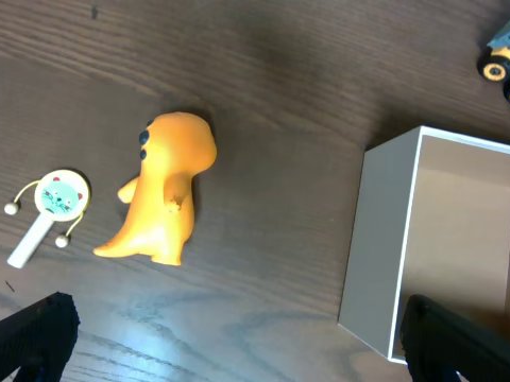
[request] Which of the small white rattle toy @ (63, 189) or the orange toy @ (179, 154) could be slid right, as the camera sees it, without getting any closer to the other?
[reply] the orange toy
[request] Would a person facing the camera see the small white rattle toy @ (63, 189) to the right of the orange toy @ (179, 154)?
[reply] yes
